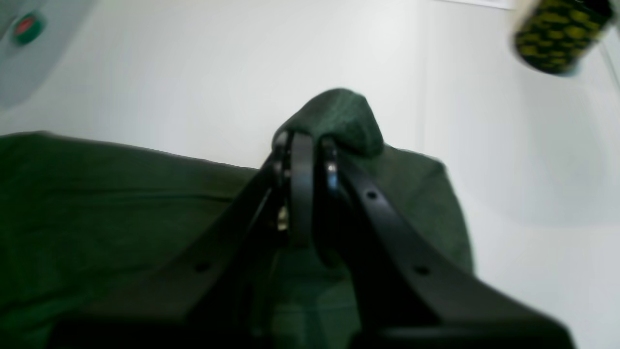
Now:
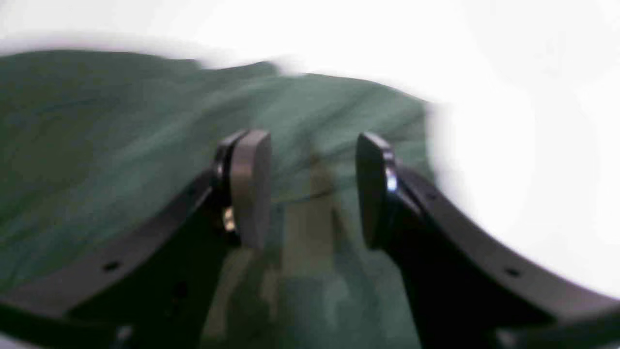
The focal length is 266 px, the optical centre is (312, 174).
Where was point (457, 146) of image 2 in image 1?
hidden
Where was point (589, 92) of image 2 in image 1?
[577, 230]
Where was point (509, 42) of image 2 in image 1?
[503, 179]
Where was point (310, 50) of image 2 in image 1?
hidden
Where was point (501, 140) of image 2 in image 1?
[499, 272]
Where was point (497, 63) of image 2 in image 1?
[492, 198]
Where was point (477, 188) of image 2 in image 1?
hidden
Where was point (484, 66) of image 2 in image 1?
[481, 200]
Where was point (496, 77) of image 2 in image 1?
[492, 211]
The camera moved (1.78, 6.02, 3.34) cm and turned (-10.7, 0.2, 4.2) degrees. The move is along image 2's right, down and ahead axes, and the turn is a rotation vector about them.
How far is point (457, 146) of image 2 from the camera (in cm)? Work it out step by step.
In image 1: hidden, so can't triangulate
Depth by eye ~ 22.5 cm
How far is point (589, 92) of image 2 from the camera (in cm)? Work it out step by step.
In image 1: (577, 230)
Lens distortion: too large to triangulate
Depth by eye ~ 23.3 cm
